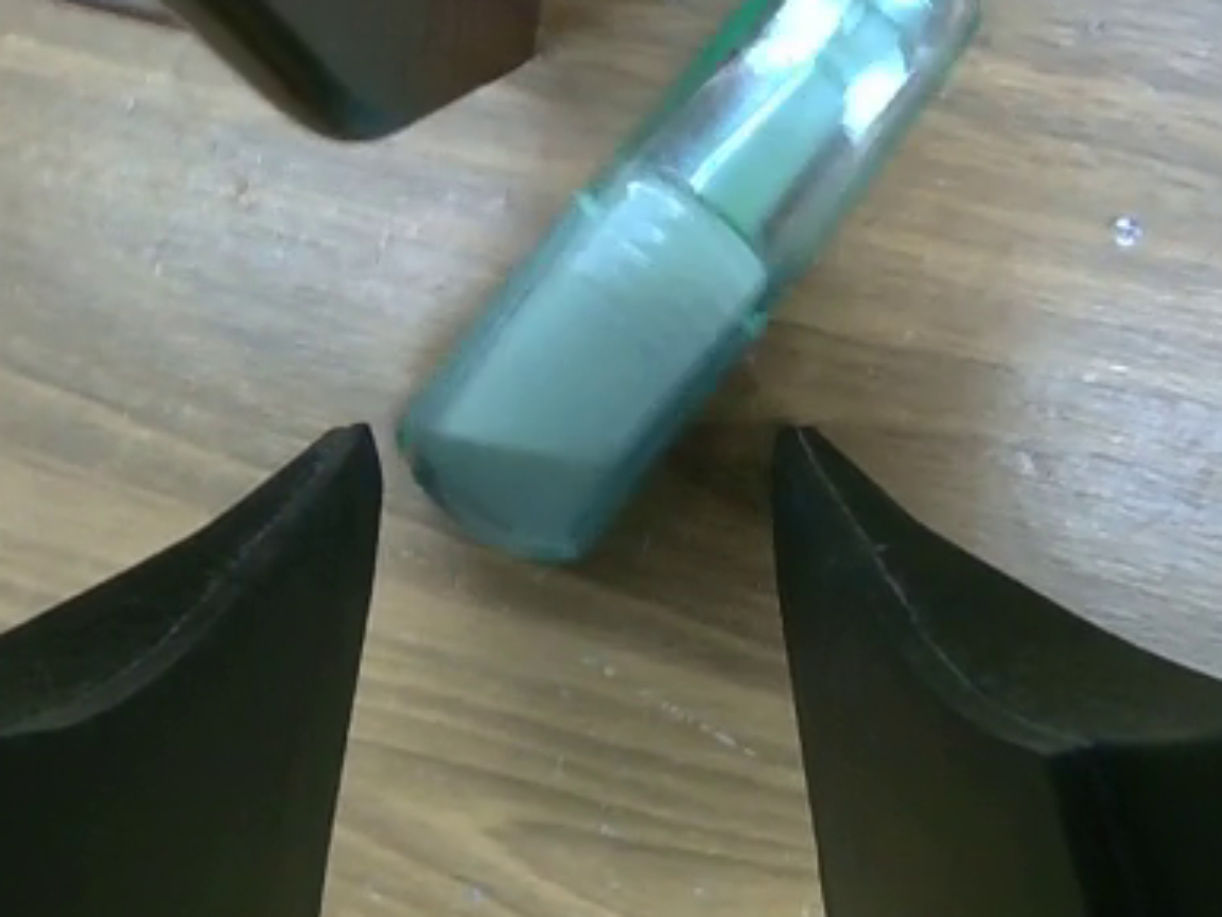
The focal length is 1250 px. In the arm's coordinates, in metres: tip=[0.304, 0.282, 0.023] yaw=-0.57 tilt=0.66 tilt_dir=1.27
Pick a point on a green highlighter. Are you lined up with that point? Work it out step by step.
Green highlighter: at (653, 288)
Where the gripper would land if lowered straight down: (571, 461)
Gap right in the picture: about 0.011 m
Gap up in the picture: about 0.022 m
Picture right, in the arm's axes = (cos(yaw), sin(yaw)) = (cos(-0.57), sin(-0.57)) = (0.842, -0.540)
Picture up, in the arm's axes = (-sin(yaw), cos(yaw)) = (0.540, 0.842)
Move = gap right * picture right + gap up * picture up = 0.011 * (0.842, -0.540) + 0.022 * (0.540, 0.842) = (0.021, 0.013) m
Goal = tip + move = (0.304, 0.282) + (0.021, 0.013) = (0.325, 0.295) m
Length of the move = sqrt(0.021^2 + 0.013^2) = 0.025 m
Lined up (within 0.02 m)? 0.025 >= 0.02, so no
